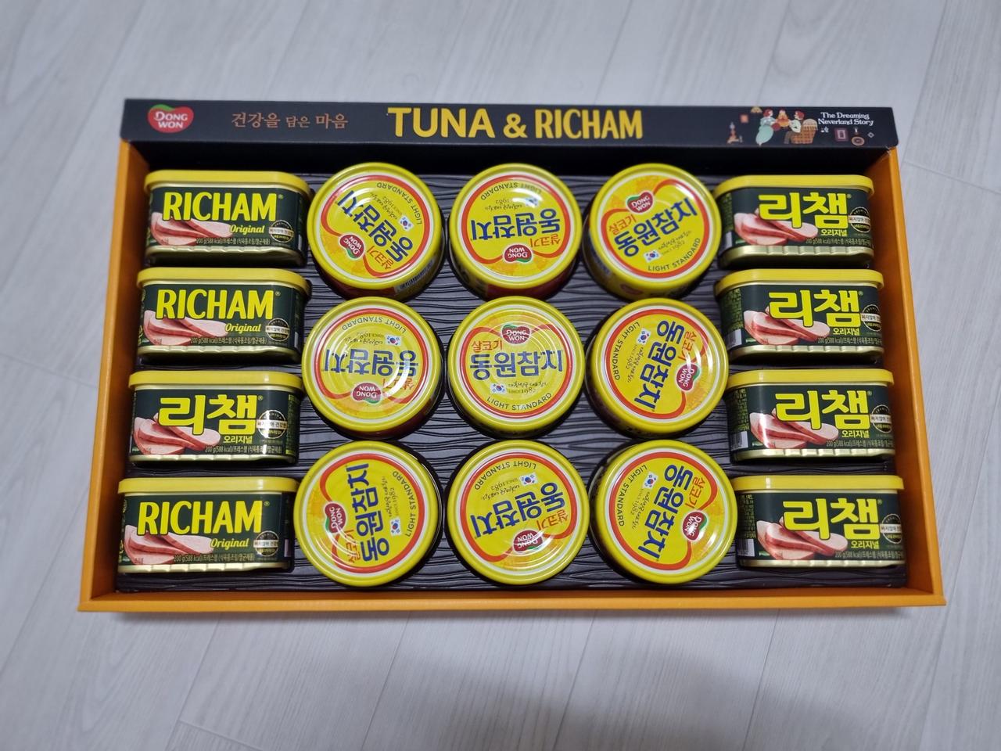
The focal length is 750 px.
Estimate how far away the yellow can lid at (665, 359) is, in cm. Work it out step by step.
Endpoints: (587, 367), (728, 367)
Physical size ≈ 8.5 cm
Size in pixels = 728 - 587 = 141 px
Distance = focal length · physical size / size in pixels = 750 · 8.5 / 141 = 45.2 cm
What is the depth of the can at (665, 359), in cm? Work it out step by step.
Endpoints: (586, 368), (728, 367)
Physical size ≈ 8.8 cm
Size in pixels = √((728 - 586)² + (368 - 367)²) = 142 px
Distance = focal length · physical size / size in pixels = 750 · 8.8 / 142 = 46.5 cm
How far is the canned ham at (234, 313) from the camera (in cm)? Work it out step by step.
Endpoints: (139, 311), (304, 315)
Physical size ≈ 10.8 cm
Size in pixels = √((304 - 139)² + (315 - 311)²) = 165 px
Distance = focal length · physical size / size in pixels = 750 · 10.8 / 165 = 49.1 cm
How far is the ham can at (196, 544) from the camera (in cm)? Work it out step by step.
Endpoints: (121, 535), (292, 530)
Physical size ≈ 10.5 cm
Size in pixels = √((292 - 121)² + (535 - 530)²) = 171 px
Distance = focal length · physical size / size in pixels = 750 · 10.5 / 171 = 46.1 cm
